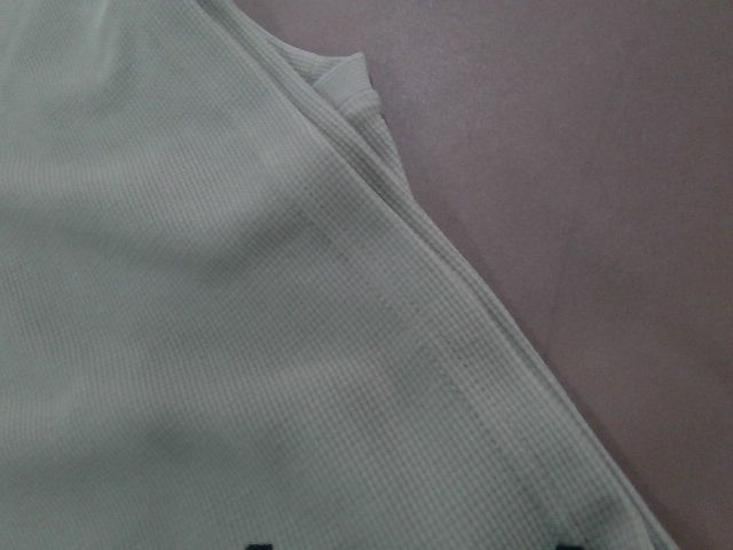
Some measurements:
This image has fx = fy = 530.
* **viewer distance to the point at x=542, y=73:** 183 mm
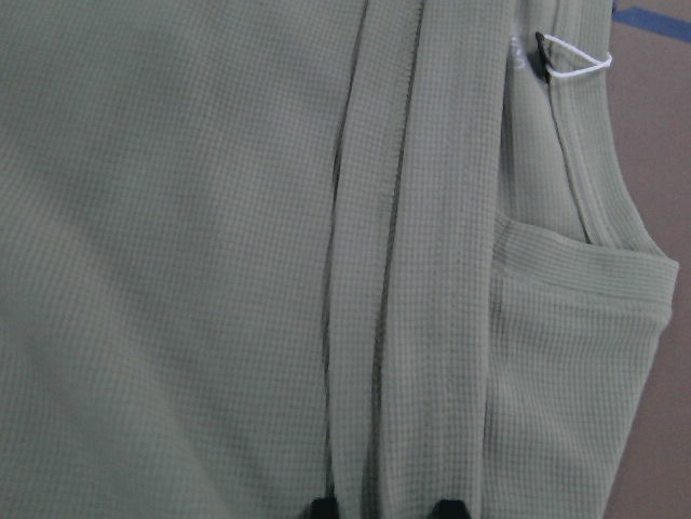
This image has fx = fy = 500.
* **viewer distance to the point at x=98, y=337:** 152 mm
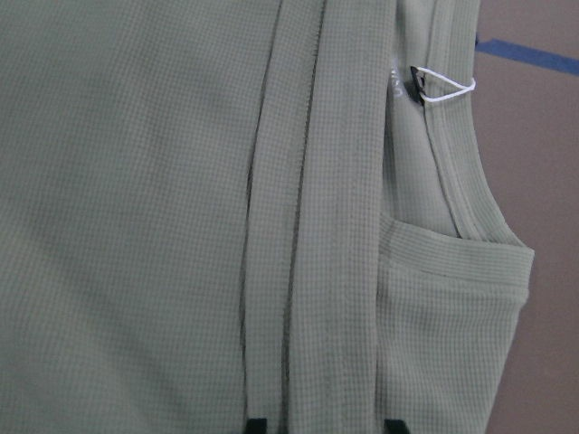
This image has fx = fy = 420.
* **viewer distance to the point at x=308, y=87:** 197 mm
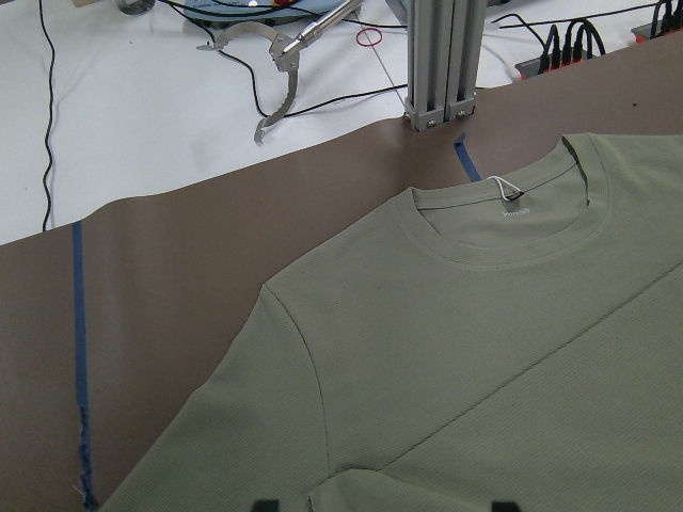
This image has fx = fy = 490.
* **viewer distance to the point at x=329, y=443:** 375 mm
